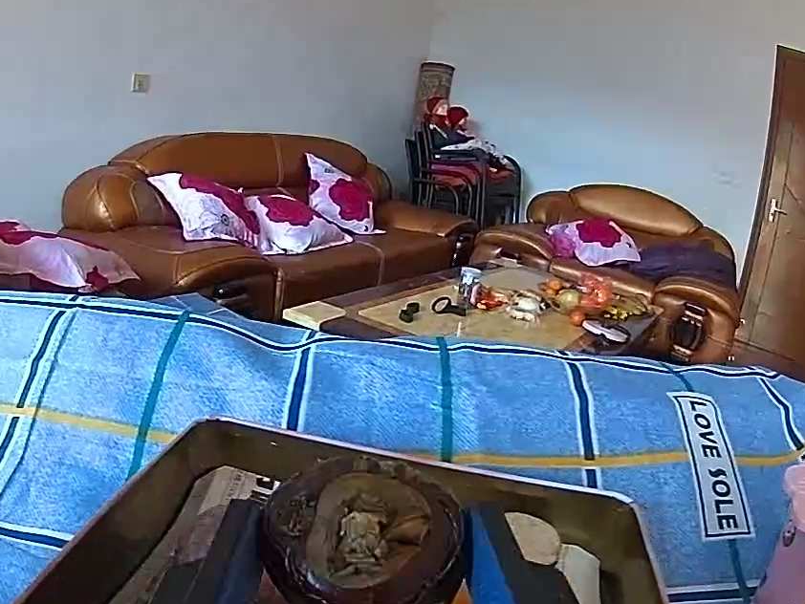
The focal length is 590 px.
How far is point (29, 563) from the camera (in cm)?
21.5
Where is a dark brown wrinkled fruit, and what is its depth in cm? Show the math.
Position in the image: (359, 539)
Edge pixels: (263, 531), (466, 564)
Size in pixels = sqrt((466 - 263)**2 + (564 - 531)**2) = 206 px
Physical size ~ 3.8 cm
Depth = focal length * physical size / size in pixels = 590 * 3.8 / 206 = 10.9 cm
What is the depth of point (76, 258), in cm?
135.1
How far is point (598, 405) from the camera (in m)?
0.31
